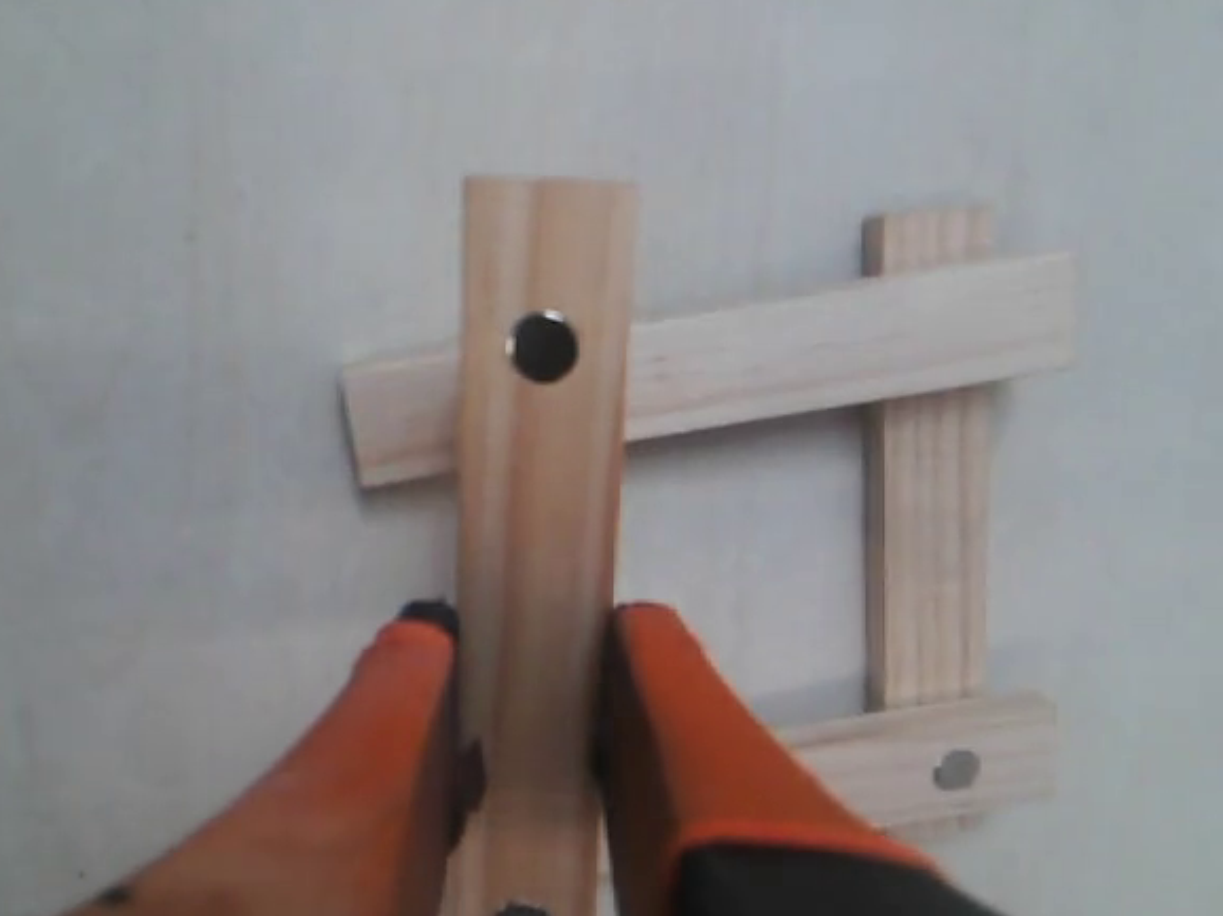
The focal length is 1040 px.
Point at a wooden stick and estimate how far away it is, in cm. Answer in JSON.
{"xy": [549, 244], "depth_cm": 9.5}
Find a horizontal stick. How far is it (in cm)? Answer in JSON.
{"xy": [923, 331], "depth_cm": 16.2}
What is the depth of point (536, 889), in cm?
11.2
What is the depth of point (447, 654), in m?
0.100
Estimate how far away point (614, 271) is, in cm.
9.5
